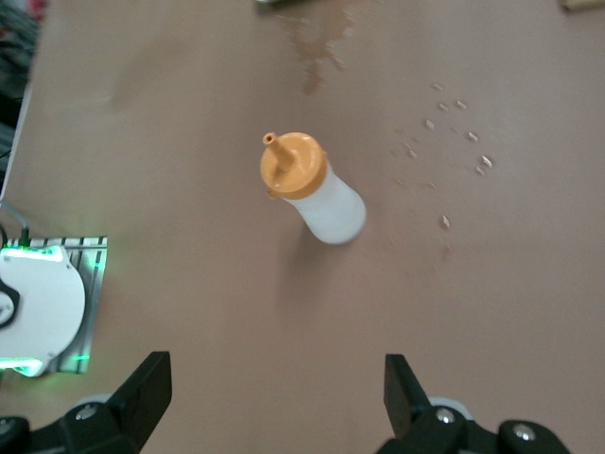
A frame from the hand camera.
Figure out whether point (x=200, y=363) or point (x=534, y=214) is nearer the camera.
Point (x=534, y=214).
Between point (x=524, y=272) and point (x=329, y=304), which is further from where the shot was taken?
Point (x=329, y=304).
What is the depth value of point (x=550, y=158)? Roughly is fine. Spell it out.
Three hundred eighty-three millimetres.
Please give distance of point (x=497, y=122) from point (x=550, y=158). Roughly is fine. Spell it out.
Sixty-seven millimetres.
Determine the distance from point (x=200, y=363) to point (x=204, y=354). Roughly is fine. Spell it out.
Twelve millimetres.
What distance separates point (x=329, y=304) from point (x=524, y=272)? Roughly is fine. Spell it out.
Two hundred five millimetres.
